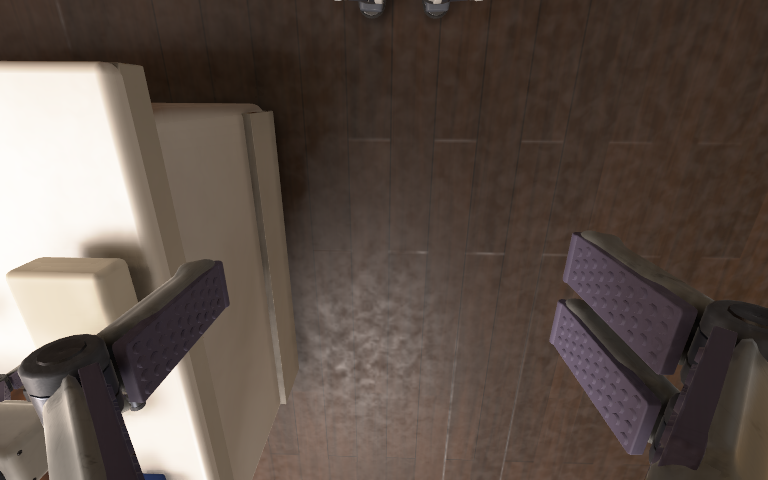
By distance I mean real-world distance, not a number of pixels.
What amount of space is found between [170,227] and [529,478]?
6.061 feet

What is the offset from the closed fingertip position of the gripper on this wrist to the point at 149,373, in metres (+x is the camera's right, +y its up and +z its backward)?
(-0.062, -0.017, 0.039)

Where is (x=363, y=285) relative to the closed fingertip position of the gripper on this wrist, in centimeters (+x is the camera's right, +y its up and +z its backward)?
(-7.6, -14.5, -113.5)

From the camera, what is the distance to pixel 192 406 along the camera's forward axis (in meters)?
0.509

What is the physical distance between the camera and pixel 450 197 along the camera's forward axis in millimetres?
1137

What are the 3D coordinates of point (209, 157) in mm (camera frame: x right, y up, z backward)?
(-360, 170, -733)

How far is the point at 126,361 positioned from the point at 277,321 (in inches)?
43.50

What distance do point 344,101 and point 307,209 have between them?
35.6 centimetres

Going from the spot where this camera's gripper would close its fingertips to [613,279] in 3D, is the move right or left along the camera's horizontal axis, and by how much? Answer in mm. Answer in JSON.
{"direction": "right", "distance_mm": 60}

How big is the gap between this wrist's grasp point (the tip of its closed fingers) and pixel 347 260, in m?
1.109

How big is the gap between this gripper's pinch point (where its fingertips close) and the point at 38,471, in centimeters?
40.2

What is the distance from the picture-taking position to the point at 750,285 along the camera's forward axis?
1.222m

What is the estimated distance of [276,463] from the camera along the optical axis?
1619 mm

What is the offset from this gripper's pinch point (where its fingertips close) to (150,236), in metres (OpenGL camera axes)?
(-0.274, 0.021, -0.284)

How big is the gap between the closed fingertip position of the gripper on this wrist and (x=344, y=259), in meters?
1.109

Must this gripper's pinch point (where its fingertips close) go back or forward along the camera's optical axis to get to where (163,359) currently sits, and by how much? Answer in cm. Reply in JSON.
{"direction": "back", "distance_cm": 3.3}

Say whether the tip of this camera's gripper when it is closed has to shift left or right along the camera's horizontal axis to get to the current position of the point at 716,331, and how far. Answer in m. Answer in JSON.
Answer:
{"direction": "right", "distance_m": 0.061}

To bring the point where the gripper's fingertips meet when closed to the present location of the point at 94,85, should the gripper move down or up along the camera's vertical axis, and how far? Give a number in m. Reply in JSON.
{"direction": "up", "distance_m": 0.168}

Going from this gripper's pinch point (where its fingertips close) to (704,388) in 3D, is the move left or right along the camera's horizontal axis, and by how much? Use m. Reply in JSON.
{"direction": "right", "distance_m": 0.047}

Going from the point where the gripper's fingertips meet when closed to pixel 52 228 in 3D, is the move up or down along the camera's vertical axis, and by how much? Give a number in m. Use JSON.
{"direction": "up", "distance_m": 0.030}
